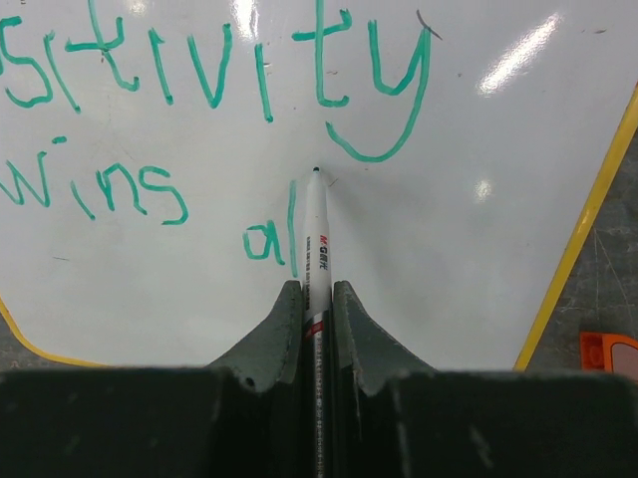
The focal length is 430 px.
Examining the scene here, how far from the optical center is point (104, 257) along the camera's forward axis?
252 mm

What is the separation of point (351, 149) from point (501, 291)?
104mm

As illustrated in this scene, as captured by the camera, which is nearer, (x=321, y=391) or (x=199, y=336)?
(x=321, y=391)

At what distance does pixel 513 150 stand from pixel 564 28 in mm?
46

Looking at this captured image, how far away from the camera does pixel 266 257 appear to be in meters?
0.228

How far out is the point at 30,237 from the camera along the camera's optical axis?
0.834 feet

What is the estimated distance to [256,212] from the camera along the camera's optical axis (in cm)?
21.3

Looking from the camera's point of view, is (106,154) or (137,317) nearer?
(106,154)

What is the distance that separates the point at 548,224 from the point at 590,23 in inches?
3.16

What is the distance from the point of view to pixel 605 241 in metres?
0.327

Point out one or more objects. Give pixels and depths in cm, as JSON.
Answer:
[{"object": "slim white-barrelled marker pen", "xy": [314, 238], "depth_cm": 15.2}]

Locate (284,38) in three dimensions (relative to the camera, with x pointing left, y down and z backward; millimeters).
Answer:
(13, -76, -163)

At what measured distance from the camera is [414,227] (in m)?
0.201

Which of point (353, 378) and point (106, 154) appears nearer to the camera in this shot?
point (353, 378)

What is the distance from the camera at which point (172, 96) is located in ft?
0.608

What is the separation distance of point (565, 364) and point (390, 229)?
21.1 centimetres

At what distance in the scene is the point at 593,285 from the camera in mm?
322

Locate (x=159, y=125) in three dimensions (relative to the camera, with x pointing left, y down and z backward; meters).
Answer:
(0.072, -0.051, -0.195)
